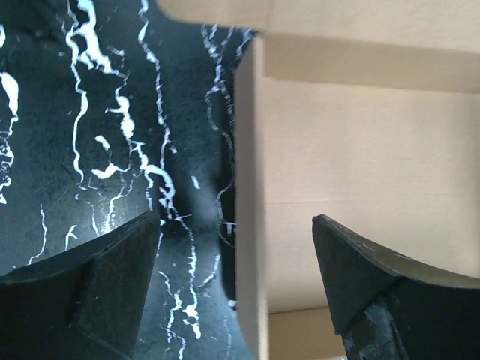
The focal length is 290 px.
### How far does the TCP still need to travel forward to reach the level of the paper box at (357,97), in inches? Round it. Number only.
5

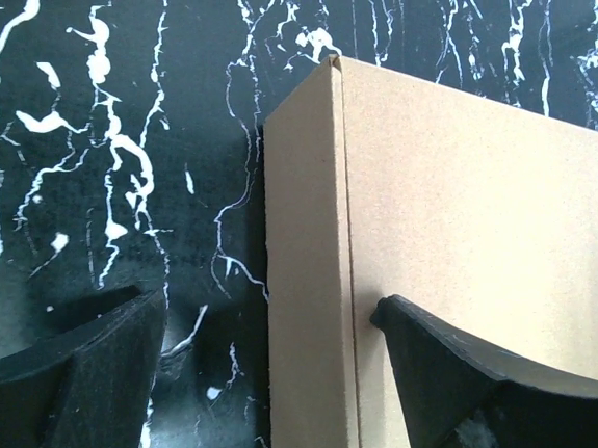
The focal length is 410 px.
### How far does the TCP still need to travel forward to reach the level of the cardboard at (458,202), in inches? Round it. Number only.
2

